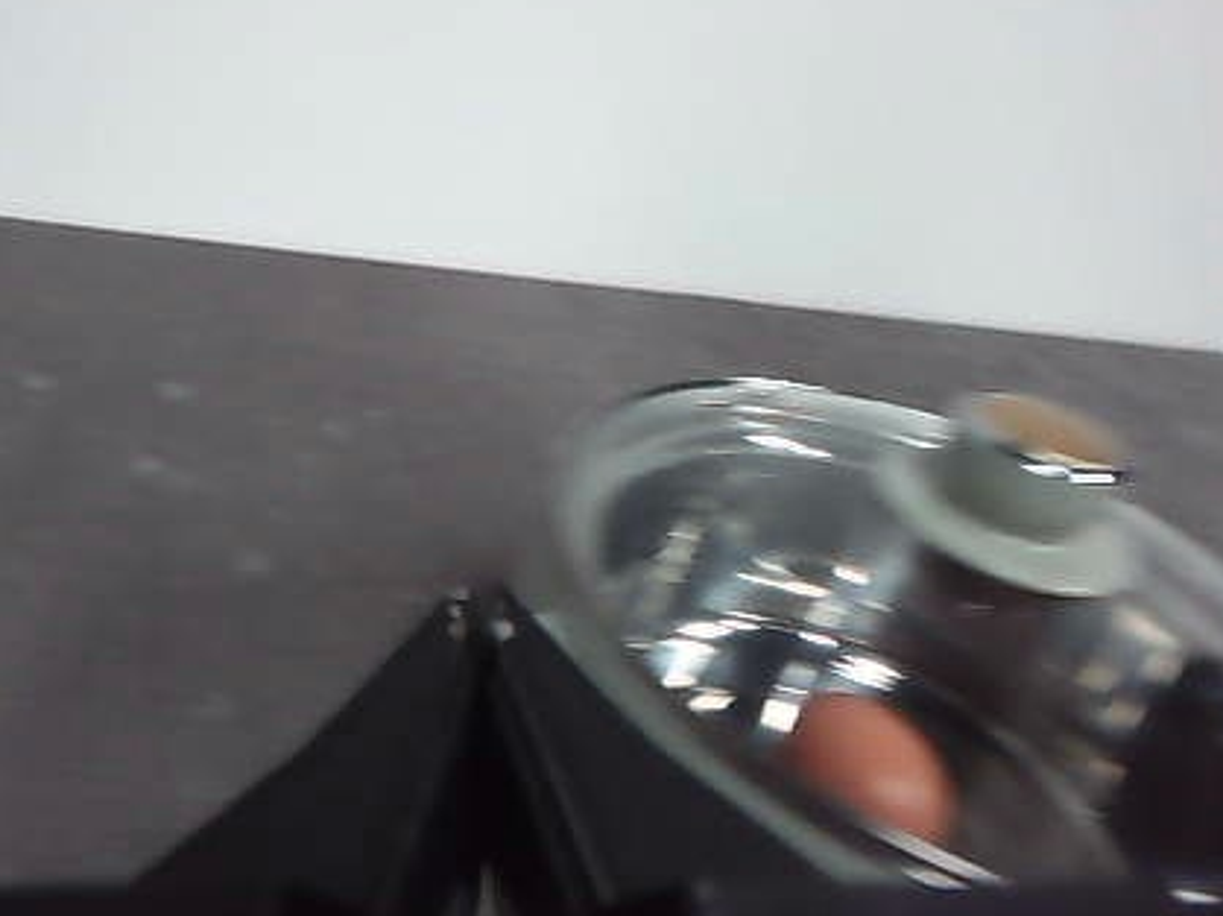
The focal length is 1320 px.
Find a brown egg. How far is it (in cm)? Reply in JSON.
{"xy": [849, 741], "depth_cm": 39.7}
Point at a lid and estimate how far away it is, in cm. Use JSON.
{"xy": [861, 645], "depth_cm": 47.5}
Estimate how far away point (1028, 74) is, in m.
0.928
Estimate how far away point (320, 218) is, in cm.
85.6
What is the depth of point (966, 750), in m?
0.463
